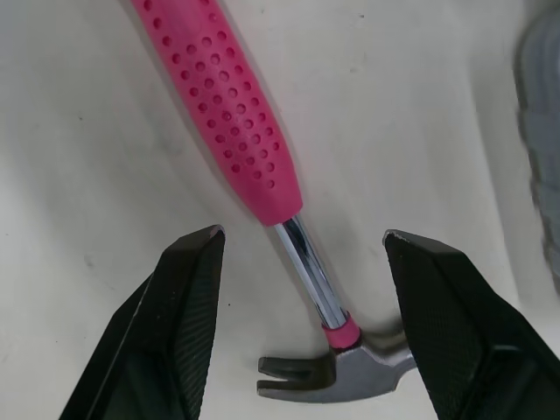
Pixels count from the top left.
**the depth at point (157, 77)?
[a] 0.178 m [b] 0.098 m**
b

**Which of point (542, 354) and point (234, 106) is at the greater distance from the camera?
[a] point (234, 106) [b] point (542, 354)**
a

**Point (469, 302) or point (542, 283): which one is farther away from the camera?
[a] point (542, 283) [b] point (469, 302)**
a

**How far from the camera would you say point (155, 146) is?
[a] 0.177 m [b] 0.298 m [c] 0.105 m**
c

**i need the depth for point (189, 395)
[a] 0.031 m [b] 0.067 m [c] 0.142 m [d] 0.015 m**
b

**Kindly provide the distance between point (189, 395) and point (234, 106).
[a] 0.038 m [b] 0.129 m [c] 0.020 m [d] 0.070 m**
d

